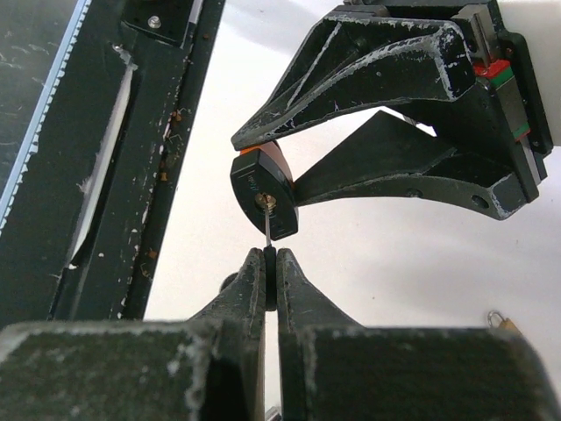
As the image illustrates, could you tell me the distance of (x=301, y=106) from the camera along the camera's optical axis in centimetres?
16.8

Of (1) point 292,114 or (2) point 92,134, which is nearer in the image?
(1) point 292,114

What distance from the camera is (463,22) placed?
0.382 feet

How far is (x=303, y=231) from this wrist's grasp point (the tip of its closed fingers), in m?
0.310

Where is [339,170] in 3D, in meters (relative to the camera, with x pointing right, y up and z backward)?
(0.032, 0.022, -0.206)

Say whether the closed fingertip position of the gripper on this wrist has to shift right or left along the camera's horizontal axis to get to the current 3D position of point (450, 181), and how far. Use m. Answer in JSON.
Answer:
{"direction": "right", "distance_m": 0.074}

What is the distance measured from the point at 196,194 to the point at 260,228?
242 millimetres

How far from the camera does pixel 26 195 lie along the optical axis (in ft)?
1.142

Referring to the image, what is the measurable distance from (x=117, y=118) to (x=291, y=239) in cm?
23.5

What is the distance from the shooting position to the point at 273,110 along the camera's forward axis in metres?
0.190

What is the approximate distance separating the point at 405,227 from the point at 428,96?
0.416m

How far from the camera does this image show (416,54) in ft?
0.381

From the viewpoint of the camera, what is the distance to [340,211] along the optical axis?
1.587 ft

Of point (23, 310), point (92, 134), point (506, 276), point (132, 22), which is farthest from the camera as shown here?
point (506, 276)

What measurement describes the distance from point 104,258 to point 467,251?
48.2 cm

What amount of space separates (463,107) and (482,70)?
1.9 centimetres

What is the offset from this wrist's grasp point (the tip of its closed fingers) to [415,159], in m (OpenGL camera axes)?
(0.067, 0.042, -0.028)

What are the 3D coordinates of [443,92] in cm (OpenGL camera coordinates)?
(5.1, 3.7, -11.8)

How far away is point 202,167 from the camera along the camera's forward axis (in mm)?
429

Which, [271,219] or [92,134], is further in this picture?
[92,134]

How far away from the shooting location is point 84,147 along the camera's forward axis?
37.8 cm

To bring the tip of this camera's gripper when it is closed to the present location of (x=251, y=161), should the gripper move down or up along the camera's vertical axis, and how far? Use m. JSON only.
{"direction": "up", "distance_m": 0.041}

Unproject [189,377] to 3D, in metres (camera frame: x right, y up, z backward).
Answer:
(-0.008, -0.014, -0.032)

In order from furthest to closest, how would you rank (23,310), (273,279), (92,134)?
(92,134), (23,310), (273,279)

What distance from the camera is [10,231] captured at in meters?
0.336

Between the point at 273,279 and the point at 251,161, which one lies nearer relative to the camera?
the point at 273,279

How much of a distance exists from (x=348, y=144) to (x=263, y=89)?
0.975 feet
